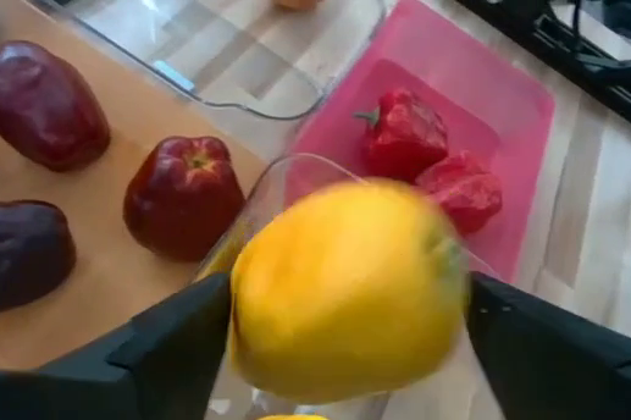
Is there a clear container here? Yes, there is.
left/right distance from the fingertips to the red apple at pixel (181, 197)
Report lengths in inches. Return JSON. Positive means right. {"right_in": -3.4}
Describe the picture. A gripper holds a blurry yellow fruit or similar object above a table with dark red fruit, a clear container and a pink tray holding red pepper-like items.
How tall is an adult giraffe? An adult giraffe is usually about 4.5 to 5.5 metres tall.
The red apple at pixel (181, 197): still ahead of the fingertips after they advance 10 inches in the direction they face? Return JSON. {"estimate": false}
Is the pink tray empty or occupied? The pink tray is occupied, with two wrinkled red items in it.
